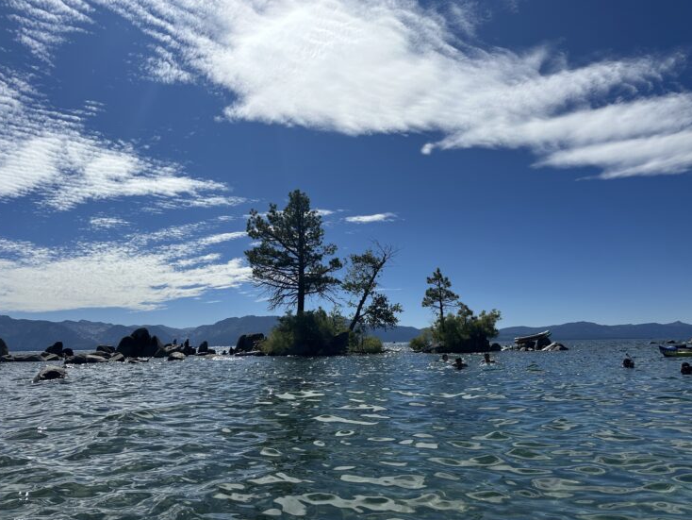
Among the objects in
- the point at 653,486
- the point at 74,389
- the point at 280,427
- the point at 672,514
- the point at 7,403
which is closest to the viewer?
the point at 672,514

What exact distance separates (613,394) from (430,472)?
12837mm

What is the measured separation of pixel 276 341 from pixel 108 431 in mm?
42719

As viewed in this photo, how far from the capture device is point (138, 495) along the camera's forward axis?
6625 mm

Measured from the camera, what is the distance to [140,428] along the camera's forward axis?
457 inches

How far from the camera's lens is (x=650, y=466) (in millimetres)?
7675

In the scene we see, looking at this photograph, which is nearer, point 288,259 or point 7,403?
point 7,403

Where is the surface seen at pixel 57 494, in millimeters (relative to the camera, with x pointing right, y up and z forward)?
(-4305, -3502, 6723)

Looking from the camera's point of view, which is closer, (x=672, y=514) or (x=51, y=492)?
(x=672, y=514)

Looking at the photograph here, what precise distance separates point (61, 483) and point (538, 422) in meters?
10.6

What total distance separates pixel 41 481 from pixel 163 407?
26.2 ft

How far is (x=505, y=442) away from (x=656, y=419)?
17.4 ft

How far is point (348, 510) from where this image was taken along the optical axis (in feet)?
19.7

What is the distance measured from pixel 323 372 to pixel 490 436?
19.5 metres

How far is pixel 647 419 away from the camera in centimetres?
1185

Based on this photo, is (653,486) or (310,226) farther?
(310,226)

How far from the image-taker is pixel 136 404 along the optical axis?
15831mm

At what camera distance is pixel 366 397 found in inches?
664

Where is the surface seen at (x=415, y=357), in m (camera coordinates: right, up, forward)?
(7.94, -11.15, 51.31)

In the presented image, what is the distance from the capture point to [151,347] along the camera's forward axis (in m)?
54.8

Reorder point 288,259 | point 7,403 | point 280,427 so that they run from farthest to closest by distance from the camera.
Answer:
point 288,259 > point 7,403 > point 280,427

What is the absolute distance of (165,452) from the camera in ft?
30.2

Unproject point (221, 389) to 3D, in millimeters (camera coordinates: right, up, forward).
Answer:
(-5631, -5836, 20263)
